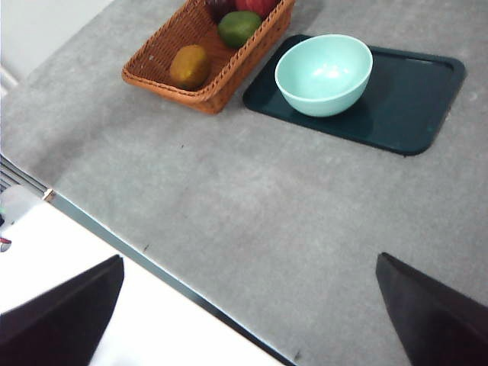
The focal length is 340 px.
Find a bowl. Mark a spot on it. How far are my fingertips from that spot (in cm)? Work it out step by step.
Where the fingertips would meet: pixel (252, 264), depth ~ 12.3 cm
Bowl: pixel (322, 72), depth ~ 48.2 cm
Ahead = object depth - fingertip depth = 48.2 - 12.3 = 35.9 cm
Right of the fingertips ~ 10.1 cm
Down from the fingertips ~ -18.2 cm
Distance = sqrt(ahead**2 + right**2 + down**2) = sqrt(35.9**2 + 10.1**2 + (-18.2)**2) = 41.5 cm
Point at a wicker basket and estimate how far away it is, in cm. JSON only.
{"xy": [191, 26], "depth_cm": 60.9}
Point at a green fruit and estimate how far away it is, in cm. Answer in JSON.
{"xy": [238, 26], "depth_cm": 53.4}
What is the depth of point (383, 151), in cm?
41.3
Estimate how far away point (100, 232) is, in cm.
46.6
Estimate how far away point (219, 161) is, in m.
0.47
